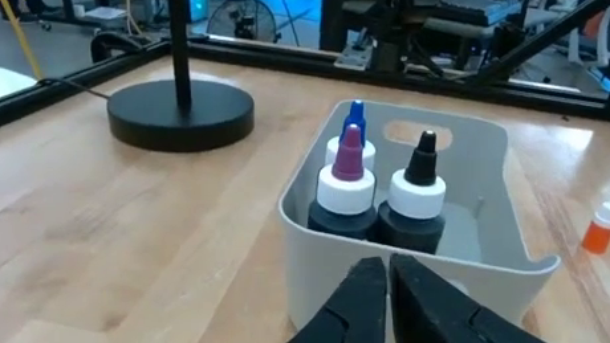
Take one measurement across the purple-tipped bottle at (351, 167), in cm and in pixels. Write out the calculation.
Actual span ≈ 5.4 cm
Edges: (338, 235), (359, 127)
Span in pixels = sqrt((359 - 338)^2 + (235 - 127)^2) = 110 px
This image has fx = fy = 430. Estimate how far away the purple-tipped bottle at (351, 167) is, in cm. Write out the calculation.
Depth = focal length * actual span / span in pixels = 430 * 5.4 / 110 = 21.1 cm
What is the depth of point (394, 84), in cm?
68.7
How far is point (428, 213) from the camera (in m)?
0.21
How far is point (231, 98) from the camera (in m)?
0.49
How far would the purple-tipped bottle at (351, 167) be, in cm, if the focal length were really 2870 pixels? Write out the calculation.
Depth = focal length * actual span / span in pixels = 2870 * 5.4 / 110 = 140.9 cm
